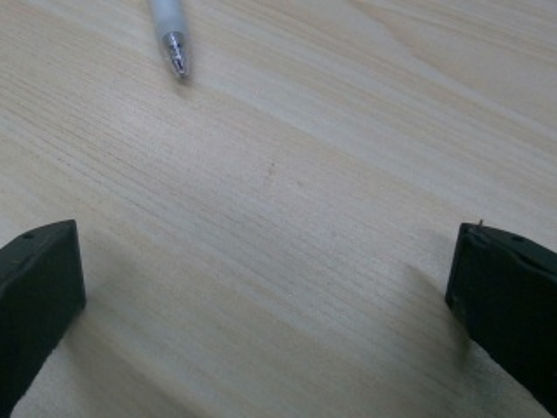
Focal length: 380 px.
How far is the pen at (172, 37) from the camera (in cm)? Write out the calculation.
True size ≈ 1.0 cm
Endpoints: (158, 40), (187, 35)
Apparent size = √((187 - 158)² + (40 - 35)²) = 29 px
Depth = focal length × true size / apparent size = 380 × 1.0 / 29 = 13.1 cm
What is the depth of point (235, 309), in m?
0.098
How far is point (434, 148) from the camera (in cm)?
12.1
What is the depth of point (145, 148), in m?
0.120
